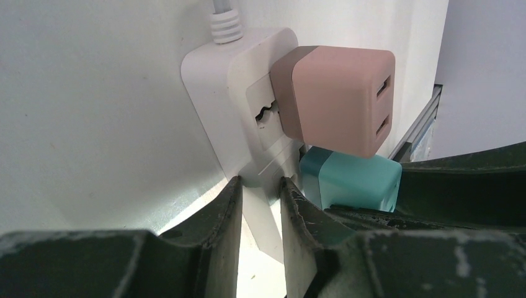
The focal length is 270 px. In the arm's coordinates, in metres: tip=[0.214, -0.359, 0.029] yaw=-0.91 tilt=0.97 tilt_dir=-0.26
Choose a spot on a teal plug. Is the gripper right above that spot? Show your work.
Teal plug: at (347, 180)
Where the gripper would land: (236, 171)
Offset right in the picture: about 0.012 m
Offset up in the picture: about 0.011 m, ignoring height (the point only appears below the landing spot because of the viewpoint)
Picture right, in the arm's axes = (cos(yaw), sin(yaw)) = (cos(-0.91), sin(-0.91)) = (0.614, -0.790)
Picture up, in the arm's axes = (-sin(yaw), cos(yaw)) = (0.790, 0.614)
Move = offset right * picture right + offset up * picture up = 0.012 * (0.614, -0.790) + 0.011 * (0.790, 0.614) = (0.016, -0.003) m
Target = tip + move = (0.214, -0.359) + (0.016, -0.003) = (0.230, -0.362) m
Length of the move = sqrt(0.016^2 + (-0.003)^2) = 0.016 m
Lined up (within 0.02 m)? 0.016 < 0.02, so yes
